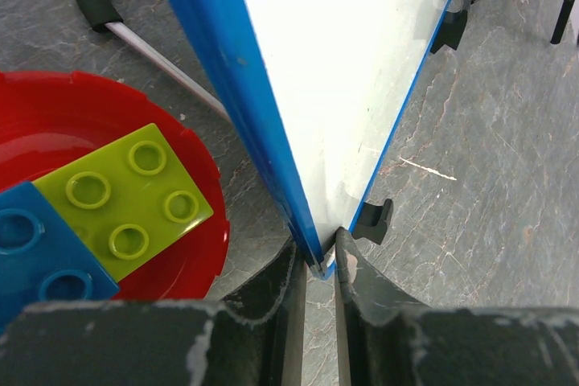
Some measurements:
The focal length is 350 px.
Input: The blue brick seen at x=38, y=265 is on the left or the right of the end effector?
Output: left
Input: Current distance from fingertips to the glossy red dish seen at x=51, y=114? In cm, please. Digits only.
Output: 10.2
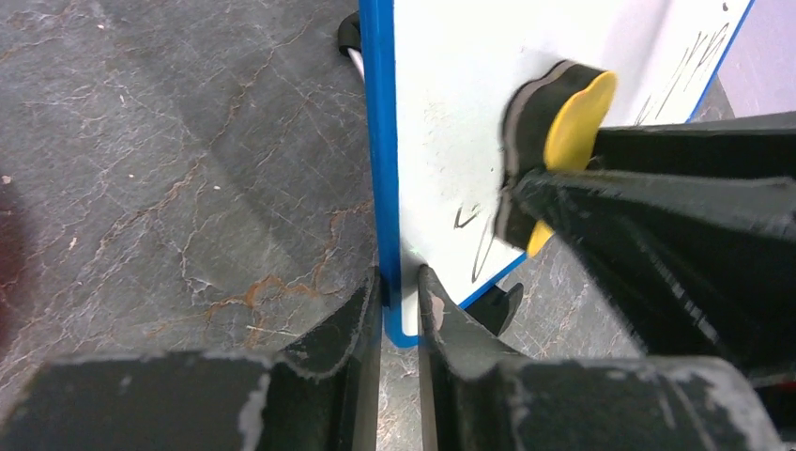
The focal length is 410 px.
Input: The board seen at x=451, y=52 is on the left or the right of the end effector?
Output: right
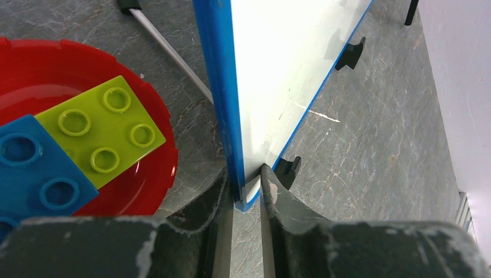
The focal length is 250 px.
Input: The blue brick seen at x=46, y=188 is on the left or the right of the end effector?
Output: left
